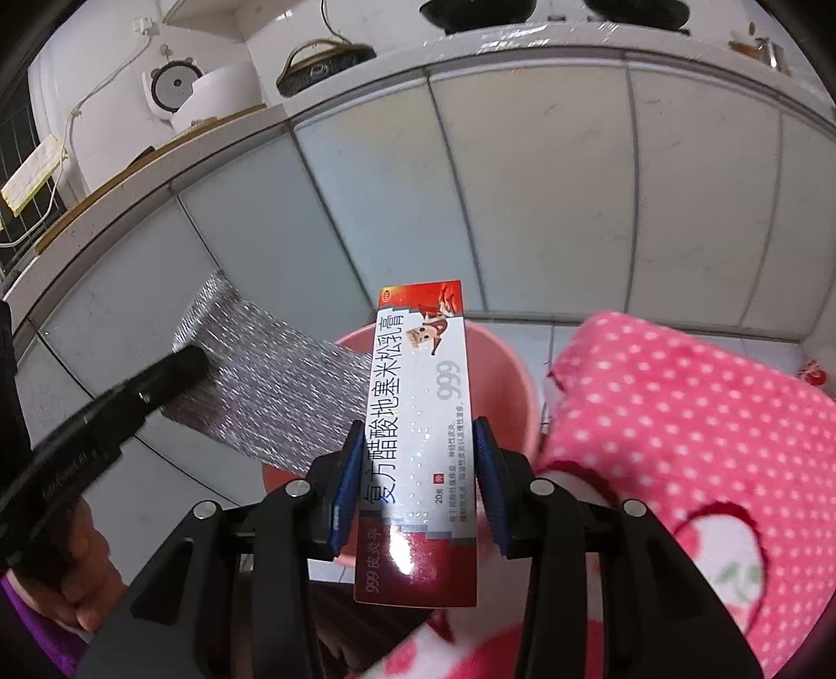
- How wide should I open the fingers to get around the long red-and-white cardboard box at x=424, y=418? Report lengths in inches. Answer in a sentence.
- The long red-and-white cardboard box at x=424, y=418 is roughly 1.4 inches across.
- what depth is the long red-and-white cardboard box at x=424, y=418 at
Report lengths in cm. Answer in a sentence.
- The long red-and-white cardboard box at x=424, y=418 sits 10.9 centimetres from the camera.
